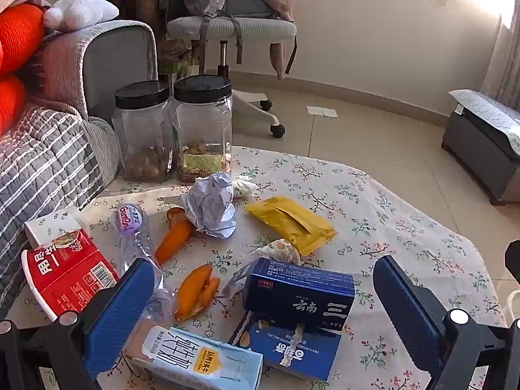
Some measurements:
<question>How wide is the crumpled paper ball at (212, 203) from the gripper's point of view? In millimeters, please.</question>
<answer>65 mm</answer>
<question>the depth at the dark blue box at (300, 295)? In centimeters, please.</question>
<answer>23.9 cm</answer>
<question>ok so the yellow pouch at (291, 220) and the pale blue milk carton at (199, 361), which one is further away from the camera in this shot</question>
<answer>The yellow pouch</answer>
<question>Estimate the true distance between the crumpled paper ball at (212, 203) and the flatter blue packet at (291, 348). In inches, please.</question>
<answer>7.7 in</answer>
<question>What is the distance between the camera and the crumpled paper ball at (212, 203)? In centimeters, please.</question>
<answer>33.6 cm</answer>
